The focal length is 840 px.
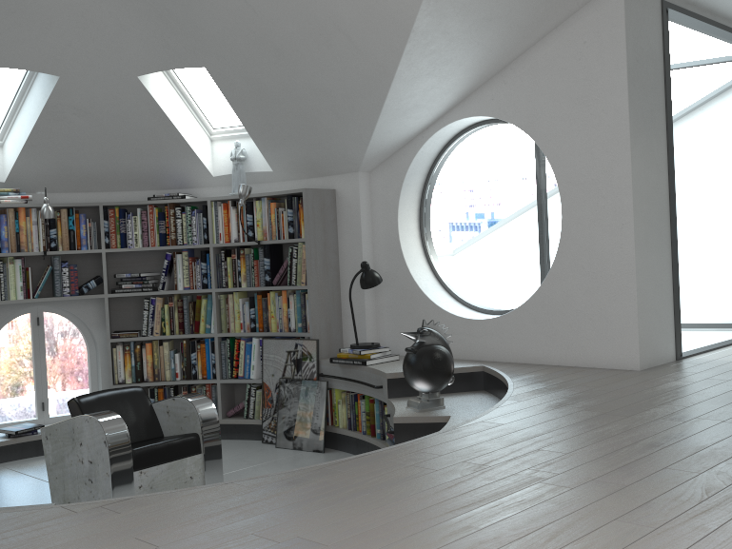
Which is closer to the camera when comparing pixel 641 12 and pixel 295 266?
pixel 641 12

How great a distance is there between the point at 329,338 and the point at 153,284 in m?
1.62

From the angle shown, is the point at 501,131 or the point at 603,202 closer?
the point at 603,202

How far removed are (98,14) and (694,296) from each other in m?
25.5

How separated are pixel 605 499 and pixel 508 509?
0.32 metres

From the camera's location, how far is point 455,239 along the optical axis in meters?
36.5

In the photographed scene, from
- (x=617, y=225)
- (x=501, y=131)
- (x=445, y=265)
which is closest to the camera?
(x=617, y=225)

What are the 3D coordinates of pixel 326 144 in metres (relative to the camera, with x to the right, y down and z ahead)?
(-0.31, -1.01, 6.51)

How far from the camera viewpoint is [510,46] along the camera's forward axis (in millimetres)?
5587

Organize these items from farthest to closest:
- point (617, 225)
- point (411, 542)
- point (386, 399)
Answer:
point (386, 399) > point (617, 225) > point (411, 542)

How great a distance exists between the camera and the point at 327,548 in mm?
2335

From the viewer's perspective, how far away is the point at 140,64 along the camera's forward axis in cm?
619

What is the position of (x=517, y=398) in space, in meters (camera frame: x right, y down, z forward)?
(0.81, 0.66, 4.53)

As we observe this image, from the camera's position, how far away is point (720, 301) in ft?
90.2

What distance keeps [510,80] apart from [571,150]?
70cm

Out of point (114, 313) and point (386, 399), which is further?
point (114, 313)

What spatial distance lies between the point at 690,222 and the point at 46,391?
972 inches

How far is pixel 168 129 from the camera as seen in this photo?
6.81 metres

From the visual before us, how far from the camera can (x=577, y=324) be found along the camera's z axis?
219 inches

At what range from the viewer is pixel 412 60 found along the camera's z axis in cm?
531

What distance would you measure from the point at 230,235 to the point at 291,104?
1446mm

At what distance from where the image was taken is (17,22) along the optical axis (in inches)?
220

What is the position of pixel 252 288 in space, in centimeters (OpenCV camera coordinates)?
(-94, 12, 700)
